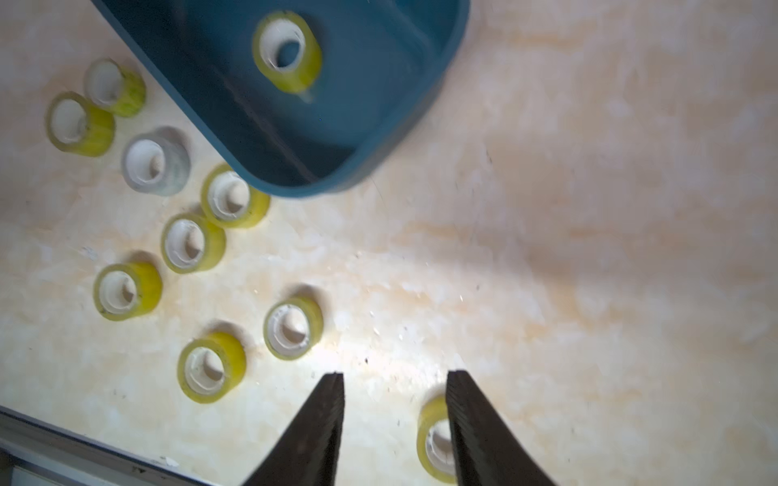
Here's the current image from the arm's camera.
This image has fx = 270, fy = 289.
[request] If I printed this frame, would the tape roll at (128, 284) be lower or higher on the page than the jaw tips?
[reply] higher
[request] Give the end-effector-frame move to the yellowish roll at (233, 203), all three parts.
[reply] left by 5.4 inches, up by 0.4 inches and forward by 6.4 inches
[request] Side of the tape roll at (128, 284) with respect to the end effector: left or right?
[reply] left
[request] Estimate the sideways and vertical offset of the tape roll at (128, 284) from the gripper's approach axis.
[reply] left by 9.4 inches and down by 2.2 inches
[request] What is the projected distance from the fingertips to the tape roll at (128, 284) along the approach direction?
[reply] around 5.5 inches
